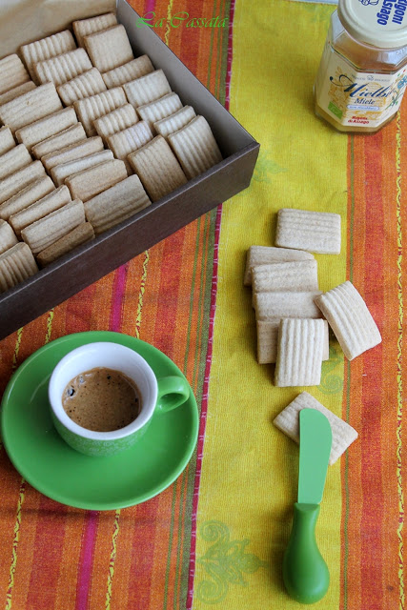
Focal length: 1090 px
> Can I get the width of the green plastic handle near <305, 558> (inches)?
~1.1 in
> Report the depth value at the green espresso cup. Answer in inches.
~29.0 in
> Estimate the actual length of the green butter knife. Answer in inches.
~5.3 in
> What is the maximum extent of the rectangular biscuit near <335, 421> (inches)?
~2.2 in
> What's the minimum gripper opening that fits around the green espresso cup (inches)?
~2.9 in
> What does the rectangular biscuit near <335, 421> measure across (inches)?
~1.3 in
